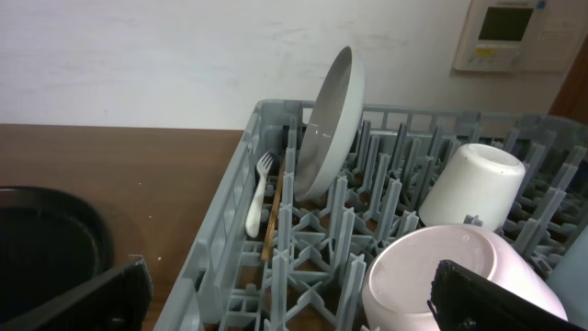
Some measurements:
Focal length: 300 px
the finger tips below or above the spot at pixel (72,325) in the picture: above
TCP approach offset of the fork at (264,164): 12.9 in
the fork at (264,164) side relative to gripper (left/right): left
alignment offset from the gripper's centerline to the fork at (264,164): 1.7 in to the left, 4.4 in down
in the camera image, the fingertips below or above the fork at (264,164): below
